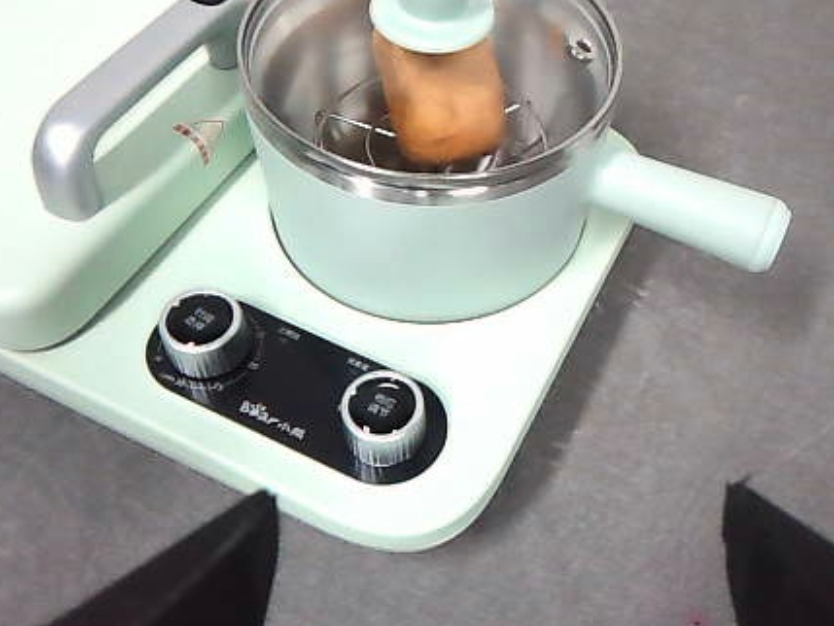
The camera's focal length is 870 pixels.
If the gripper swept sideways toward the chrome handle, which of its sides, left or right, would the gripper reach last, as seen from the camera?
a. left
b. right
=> a
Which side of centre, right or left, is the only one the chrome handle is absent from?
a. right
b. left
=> a
